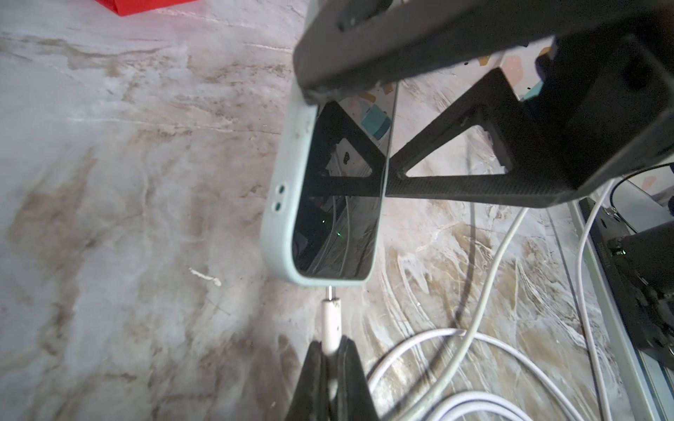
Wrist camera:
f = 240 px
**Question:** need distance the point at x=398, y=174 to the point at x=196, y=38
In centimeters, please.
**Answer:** Approximately 22 cm.

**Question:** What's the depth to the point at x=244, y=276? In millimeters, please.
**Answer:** Approximately 124 mm.

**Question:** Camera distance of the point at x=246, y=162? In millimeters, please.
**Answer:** Approximately 160 mm.

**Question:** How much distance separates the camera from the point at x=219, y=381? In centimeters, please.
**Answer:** Approximately 10 cm.

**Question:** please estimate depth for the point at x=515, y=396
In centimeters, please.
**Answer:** Approximately 15 cm.

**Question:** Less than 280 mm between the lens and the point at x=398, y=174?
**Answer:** Yes.

